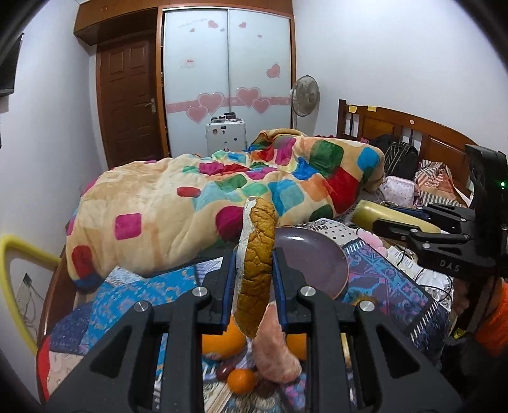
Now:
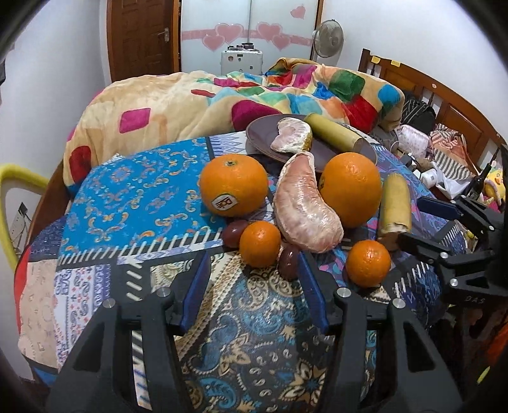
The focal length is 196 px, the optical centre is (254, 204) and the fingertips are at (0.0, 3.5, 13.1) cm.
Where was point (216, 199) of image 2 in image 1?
[207, 354]
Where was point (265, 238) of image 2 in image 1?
[243, 380]
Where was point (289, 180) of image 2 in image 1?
[262, 333]
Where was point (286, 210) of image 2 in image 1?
[259, 357]
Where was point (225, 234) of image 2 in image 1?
[217, 372]
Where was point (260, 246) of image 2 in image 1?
[240, 383]
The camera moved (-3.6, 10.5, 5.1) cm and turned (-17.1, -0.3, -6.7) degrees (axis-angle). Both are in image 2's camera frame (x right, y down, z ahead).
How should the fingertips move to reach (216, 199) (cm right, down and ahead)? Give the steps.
In image 1: (207, 354)
Lens distortion: too large to triangulate
Estimated depth ≈ 15.2 cm
Right of the camera = (x − centre x) × depth / focal length = (216 − 254) × 15.2 / 196 = -2.9 cm
Down from the camera = (y − centre y) × depth / focal length = (199 − 204) × 15.2 / 196 = -0.4 cm
From the fingertips = (right, down, depth) − fingertips = (-2.9, -0.4, 15.2) − (0.0, 3.5, 13.1) = (-2.9, -3.9, 2.1) cm
Between the fingers? no
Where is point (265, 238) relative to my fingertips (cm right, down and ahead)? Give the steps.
In image 1: (243, 380)
Lens distortion: too large to triangulate
Estimated depth ≈ 12.8 cm
Right of the camera = (x − centre x) × depth / focal length = (265 − 254) × 12.8 / 196 = 0.7 cm
Down from the camera = (y − centre y) × depth / focal length = (238 − 204) × 12.8 / 196 = 2.2 cm
From the fingertips = (right, down, depth) − fingertips = (0.7, 2.2, 12.8) − (0.0, 3.5, 13.1) = (0.7, -1.3, -0.3) cm
Between the fingers? maybe
